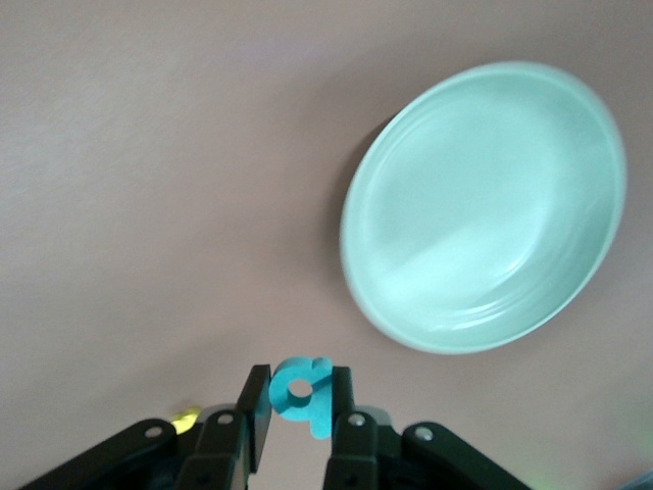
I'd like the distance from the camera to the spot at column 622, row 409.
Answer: ~0.387 m.
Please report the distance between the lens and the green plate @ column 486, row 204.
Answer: ~0.280 m.
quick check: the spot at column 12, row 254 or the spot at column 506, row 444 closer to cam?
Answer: The spot at column 12, row 254.
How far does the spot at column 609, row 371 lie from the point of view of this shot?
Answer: ~0.365 m.
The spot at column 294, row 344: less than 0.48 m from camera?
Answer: Yes.
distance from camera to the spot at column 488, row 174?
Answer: ~0.272 m.
